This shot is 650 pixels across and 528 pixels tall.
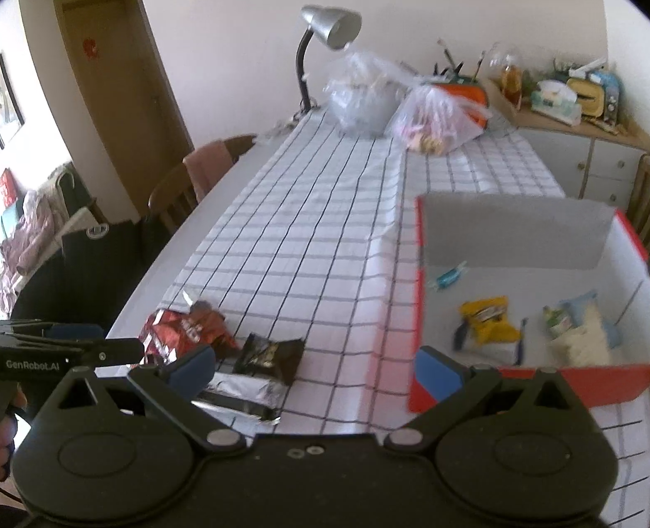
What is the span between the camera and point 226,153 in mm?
936

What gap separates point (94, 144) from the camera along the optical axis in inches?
61.87

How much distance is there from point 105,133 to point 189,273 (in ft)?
6.596

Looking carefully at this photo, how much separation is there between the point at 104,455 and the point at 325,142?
0.840 metres

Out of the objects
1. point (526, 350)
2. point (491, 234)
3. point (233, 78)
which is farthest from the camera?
point (233, 78)

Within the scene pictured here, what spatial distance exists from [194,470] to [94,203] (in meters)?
2.152

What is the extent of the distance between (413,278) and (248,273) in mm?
239

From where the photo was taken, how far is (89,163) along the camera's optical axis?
155.4cm

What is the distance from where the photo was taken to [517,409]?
0.058 meters

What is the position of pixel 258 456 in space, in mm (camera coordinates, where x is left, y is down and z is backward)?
(13, 36, -49)

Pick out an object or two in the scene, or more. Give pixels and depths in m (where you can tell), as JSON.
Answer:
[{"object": "small green pack", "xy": [558, 322], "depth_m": 0.266}, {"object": "pale bag", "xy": [580, 338]}, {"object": "blue candy", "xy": [450, 276], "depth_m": 0.358}, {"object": "silver bar", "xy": [240, 394], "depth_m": 0.287}, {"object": "checked cloth", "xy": [306, 243], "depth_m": 0.482}, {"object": "red box", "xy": [599, 388]}]

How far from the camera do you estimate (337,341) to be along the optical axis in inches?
13.32

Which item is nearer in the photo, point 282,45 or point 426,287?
point 426,287

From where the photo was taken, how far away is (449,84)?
59.1cm

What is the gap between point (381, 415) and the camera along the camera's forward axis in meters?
0.264

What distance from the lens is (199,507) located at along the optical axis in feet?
0.115

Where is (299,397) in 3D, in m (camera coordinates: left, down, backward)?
(0.026, 0.137, -0.297)

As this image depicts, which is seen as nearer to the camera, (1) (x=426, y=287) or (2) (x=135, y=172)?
(1) (x=426, y=287)
